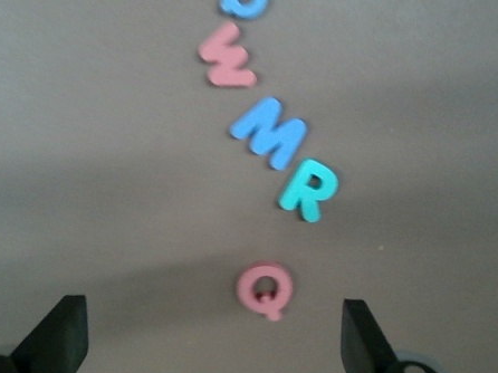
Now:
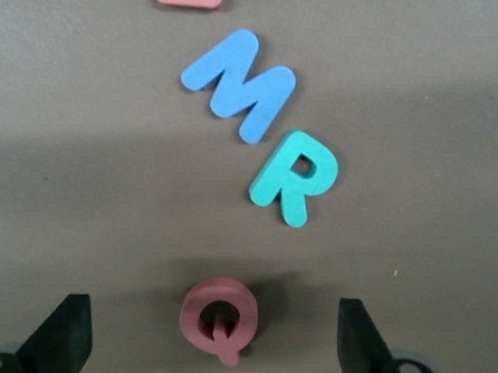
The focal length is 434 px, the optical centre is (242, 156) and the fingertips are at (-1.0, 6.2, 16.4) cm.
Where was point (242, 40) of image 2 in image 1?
[269, 104]
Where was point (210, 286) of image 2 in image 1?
[258, 266]
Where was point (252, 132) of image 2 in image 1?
[279, 162]
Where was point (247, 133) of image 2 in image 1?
[275, 163]
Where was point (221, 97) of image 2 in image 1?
[258, 142]
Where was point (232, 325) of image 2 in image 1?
[273, 292]
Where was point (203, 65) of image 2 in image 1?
[244, 121]
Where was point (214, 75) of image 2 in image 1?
[251, 127]
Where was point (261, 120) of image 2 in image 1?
[284, 154]
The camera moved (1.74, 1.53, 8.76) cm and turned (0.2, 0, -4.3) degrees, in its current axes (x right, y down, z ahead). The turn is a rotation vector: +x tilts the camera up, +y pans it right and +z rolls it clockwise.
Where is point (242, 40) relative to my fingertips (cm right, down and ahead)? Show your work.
In image 1: (269, 104)
Lens distortion: small
Corrected for the turn = (269, 104) rotated by (-0.2, 0, 4.3) degrees = (273, 108)
Disparity in y = 108 − 40 = 68 px
Pixels from centre = 108 − 156 = -48 px
Depth = (focal length × move down − pixels from centre × move ahead) ÷ disparity = (434 × 1.53 − (-48) × 8.76) ÷ 68 = (664.02 − (-420.48)) ÷ 68 = 1084.5 ÷ 68 = 15.9 cm
Right of the camera = (x − centre x) × depth ÷ focal length = (242 − 242) × 15.9 ÷ 434 = 0.0 cm
Down from the camera = (y − centre y) × depth ÷ focal length = (40 − 156) × 15.9 ÷ 434 = -4.2 cm
From the fingertips = (right, down, depth) − fingertips = (0.0, -4.2, 15.9) − (-1.0, 6.2, 16.4) = (1.0, -10.4, -0.5) cm
Between the fingers? no
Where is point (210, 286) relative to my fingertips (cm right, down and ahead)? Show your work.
In image 1: (258, 266)
Lens distortion: small
Corrected for the turn = (258, 266) rotated by (-0.2, 0, 4.3) degrees = (250, 269)
Disparity in x = 250 − 210 = 40 px
Pixels from centre = 250 − 242 = 8 px
Depth = (focal length × move right − pixels from centre × move ahead) ÷ disparity = (434 × 1.74 − 8 × 8.76) ÷ 40 = (755.16 − 70.08) ÷ 40 = 685.08 ÷ 40 = 17.1 cm
Right of the camera = (x − centre x) × depth ÷ focal length = (210 − 242) × 17.1 ÷ 434 = -1.3 cm
Down from the camera = (y − centre y) × depth ÷ focal length = (286 − 156) × 17.1 ÷ 434 = 5.1 cm
From the fingertips = (right, down, depth) − fingertips = (-1.3, 5.1, 17.1) − (-1.0, 6.2, 16.4) = (-0.3, -1.1, 0.7) cm
Between the fingers? maybe
